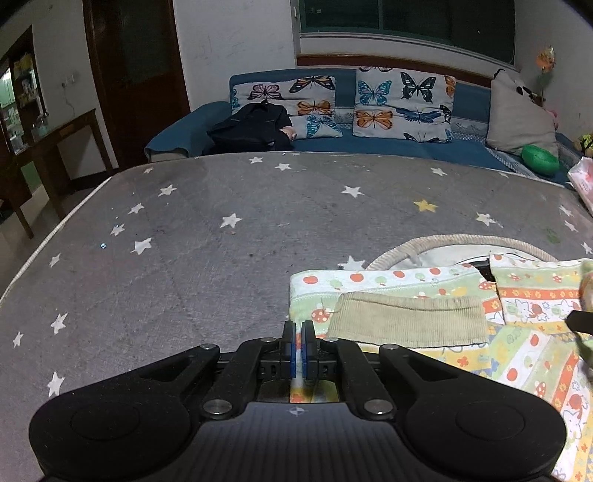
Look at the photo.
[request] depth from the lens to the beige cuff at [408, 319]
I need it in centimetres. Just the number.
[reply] 16.6
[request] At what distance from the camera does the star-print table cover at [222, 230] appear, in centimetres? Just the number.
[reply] 26.3
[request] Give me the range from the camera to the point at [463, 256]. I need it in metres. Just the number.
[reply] 0.216
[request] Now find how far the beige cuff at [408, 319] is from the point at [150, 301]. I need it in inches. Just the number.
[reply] 7.7
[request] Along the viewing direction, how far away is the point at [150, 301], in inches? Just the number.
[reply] 7.9
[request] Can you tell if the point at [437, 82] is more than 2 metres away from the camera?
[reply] No
